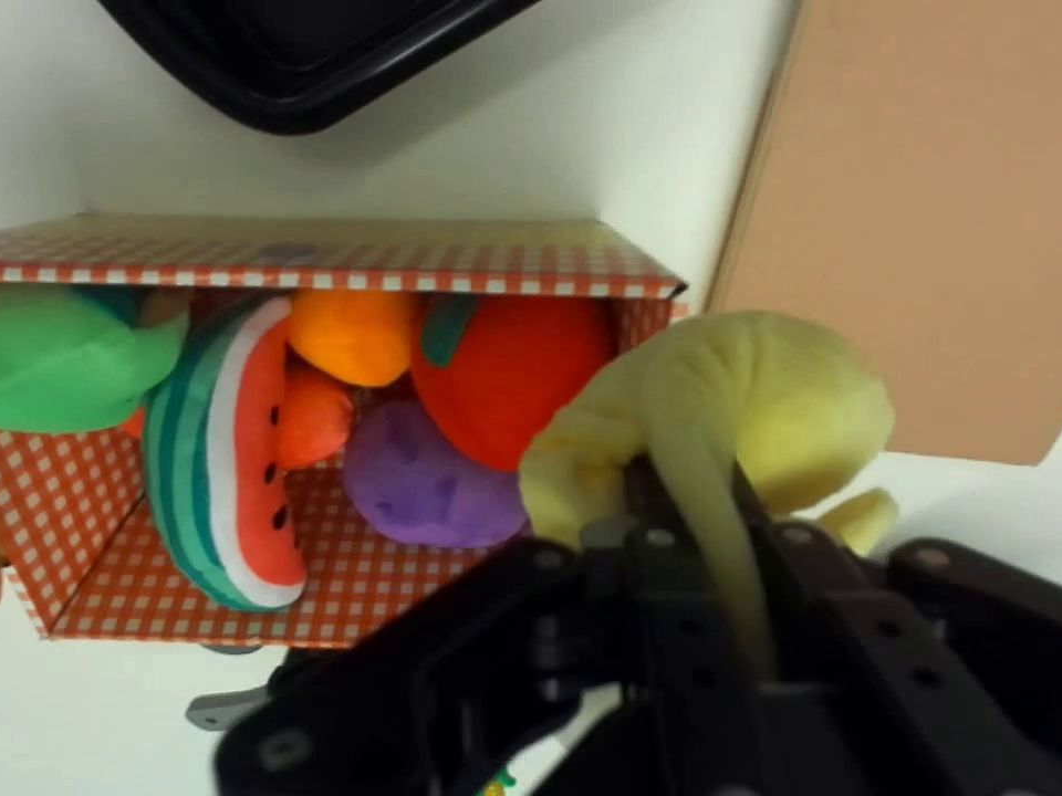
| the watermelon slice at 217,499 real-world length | 0.12 m |
